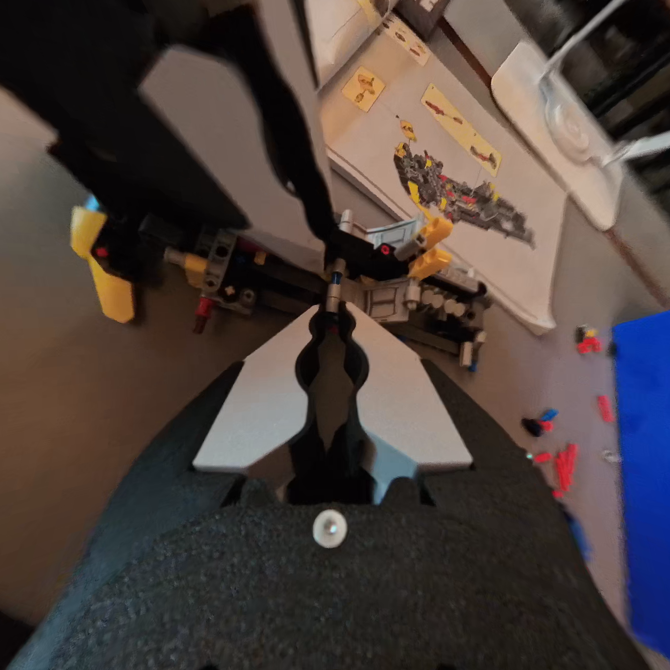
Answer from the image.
Could you check if the point at <206, 322> is closer to the camera than 30 centimeters?
Yes.

Please determine how far apart the point at <251, 442> and the point at <99, 374> are. Give it in cm. Just the number.
9.4

Compared to the point at <427, 296>, how much farther from the lens is the point at <572, 319> (cm)? Just the number.
12.0

Tell me which of the point at <99, 374> and the point at <597, 400> sits nearer to the lens.
point at <99, 374>

Estimate the distance from the camera to the point at <251, 442>. Give it in cm. Just the number.
6.9

Work out how far the point at <470, 426> is from the camera's viewpoint. Give it in cm. Just the number.
7.2

